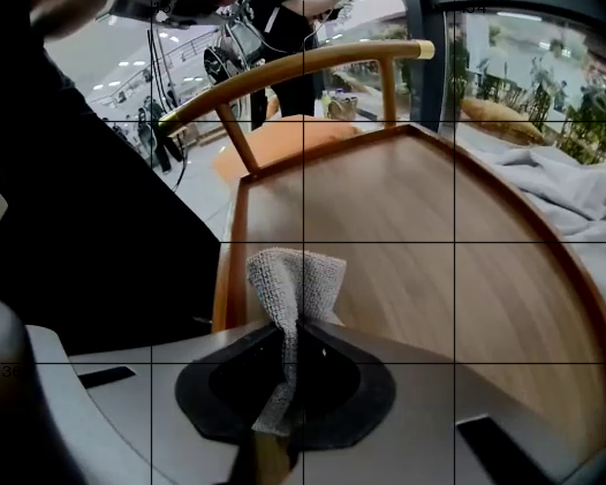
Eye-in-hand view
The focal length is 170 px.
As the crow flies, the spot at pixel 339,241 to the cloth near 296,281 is 5.7 centimeters.
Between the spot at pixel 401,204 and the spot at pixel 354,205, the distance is 4.5 centimeters.
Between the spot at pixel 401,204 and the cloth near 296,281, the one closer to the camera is the cloth near 296,281.
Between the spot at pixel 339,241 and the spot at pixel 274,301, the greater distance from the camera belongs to the spot at pixel 339,241.
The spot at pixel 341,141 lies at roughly 23.1 centimeters from the camera.
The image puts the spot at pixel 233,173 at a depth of 53.4 centimeters.
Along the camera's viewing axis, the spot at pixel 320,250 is 14.6 centimeters out.
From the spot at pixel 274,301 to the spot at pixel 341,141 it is 23.7 centimeters.
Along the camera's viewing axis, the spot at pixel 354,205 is 16.7 centimeters out.
